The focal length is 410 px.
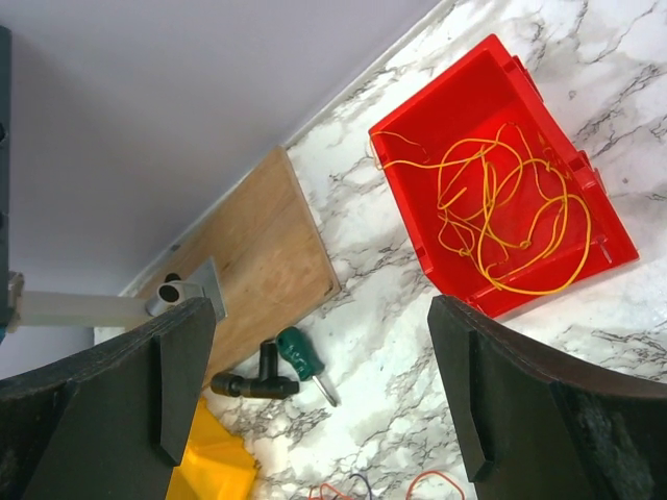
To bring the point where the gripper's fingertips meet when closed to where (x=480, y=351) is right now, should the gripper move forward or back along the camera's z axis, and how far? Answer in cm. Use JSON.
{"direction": "back", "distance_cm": 5.0}

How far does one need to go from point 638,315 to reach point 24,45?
21.36 inches

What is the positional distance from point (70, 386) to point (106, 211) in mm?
586

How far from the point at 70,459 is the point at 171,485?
0.56 m

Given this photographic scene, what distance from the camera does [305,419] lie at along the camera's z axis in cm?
44.0

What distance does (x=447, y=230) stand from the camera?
0.35 meters

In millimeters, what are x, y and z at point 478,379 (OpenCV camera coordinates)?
(36, 32, 102)

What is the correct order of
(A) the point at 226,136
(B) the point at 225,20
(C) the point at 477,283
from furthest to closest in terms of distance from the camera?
(A) the point at 226,136, (B) the point at 225,20, (C) the point at 477,283

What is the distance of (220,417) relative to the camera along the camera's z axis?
0.53 m

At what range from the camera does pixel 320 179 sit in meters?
0.49

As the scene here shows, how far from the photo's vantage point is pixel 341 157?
0.47m

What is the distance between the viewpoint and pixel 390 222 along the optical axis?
1.367ft

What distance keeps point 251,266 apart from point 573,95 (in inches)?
15.19

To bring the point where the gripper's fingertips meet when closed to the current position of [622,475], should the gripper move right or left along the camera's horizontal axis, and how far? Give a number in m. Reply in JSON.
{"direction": "right", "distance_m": 0.045}

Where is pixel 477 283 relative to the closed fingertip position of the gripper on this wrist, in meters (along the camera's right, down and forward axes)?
(0.119, 0.006, 0.177)

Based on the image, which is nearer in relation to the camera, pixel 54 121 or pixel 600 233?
pixel 600 233

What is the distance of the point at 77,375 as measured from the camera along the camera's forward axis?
7.8cm

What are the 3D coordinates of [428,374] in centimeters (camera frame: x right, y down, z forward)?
(8.2, 10.8, 36.2)

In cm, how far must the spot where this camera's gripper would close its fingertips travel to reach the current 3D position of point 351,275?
28.8

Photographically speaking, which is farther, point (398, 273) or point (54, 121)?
point (54, 121)

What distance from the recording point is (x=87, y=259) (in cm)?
66.7

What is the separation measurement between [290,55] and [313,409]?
384 mm

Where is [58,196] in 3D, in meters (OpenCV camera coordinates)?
(-0.363, -0.073, 0.529)

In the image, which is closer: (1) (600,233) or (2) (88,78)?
(1) (600,233)

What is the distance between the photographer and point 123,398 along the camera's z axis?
3.42 inches

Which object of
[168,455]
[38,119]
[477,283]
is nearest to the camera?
[168,455]

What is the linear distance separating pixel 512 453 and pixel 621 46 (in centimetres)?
35.5
